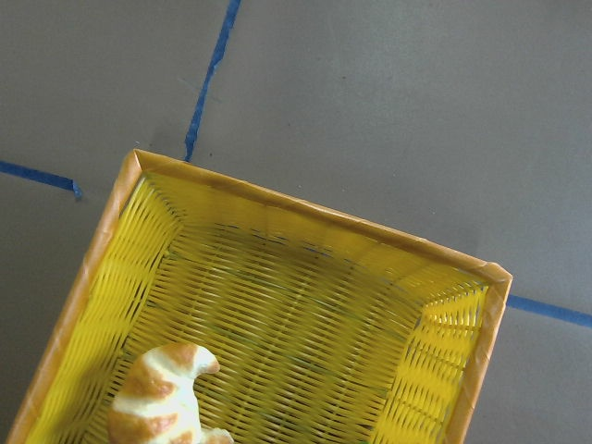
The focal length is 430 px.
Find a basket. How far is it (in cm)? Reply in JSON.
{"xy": [348, 327], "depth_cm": 34.8}
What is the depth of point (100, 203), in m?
0.373
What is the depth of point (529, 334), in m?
0.354
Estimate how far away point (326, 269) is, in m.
0.353
